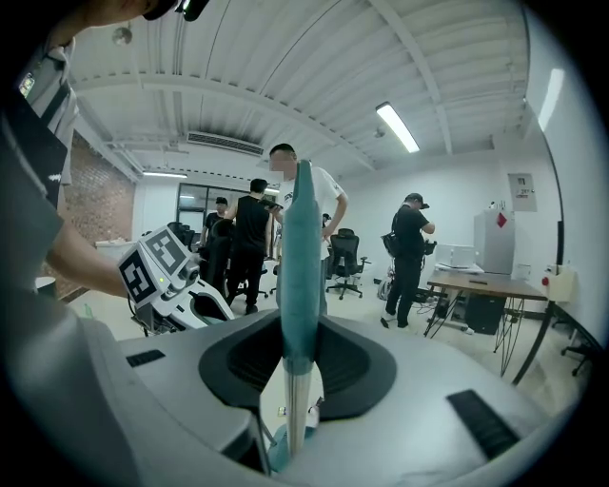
- 8 m: is the point at x=224, y=171 farther than that from the camera? (yes/no)
= No.
- Tell me the distance between the camera and the point at x=380, y=238. Give it in metres. Number only.
= 2.91
- Which of the point at x=375, y=321 and the point at x=356, y=159 is at the greater distance from the camera?
= point at x=356, y=159
